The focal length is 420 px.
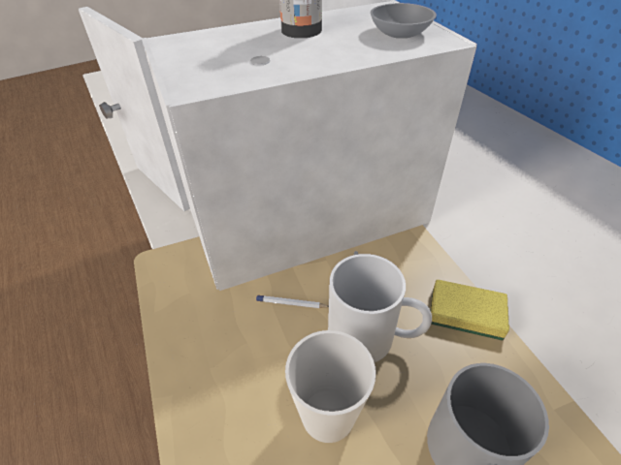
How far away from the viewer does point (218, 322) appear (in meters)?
0.55

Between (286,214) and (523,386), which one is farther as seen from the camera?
(286,214)

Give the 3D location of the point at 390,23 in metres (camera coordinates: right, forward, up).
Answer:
(0.092, 0.478, 0.240)

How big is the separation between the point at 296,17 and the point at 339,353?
388 millimetres

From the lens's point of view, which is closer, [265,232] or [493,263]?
[265,232]

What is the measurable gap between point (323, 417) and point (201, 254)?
35.2cm

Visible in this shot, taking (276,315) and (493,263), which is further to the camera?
(493,263)

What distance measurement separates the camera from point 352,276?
51.3 cm

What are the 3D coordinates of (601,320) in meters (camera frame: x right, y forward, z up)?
(0.385, 0.551, -0.116)

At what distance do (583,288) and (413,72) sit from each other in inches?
15.45

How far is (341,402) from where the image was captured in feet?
1.55

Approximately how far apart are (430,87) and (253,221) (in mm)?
270

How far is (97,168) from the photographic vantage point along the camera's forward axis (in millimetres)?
2237

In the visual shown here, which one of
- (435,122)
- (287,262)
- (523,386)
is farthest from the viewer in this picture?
(287,262)

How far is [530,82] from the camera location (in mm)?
890

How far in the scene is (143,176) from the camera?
0.79 m

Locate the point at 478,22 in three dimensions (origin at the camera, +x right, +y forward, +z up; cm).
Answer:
(38.4, 94.8, 47.9)

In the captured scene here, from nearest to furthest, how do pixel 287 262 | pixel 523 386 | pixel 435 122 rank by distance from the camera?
pixel 523 386, pixel 435 122, pixel 287 262

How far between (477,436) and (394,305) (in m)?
0.17

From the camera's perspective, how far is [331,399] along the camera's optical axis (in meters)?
0.47

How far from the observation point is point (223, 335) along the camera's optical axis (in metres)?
0.54

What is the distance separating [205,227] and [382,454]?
12.65 inches

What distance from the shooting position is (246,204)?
50.6 cm
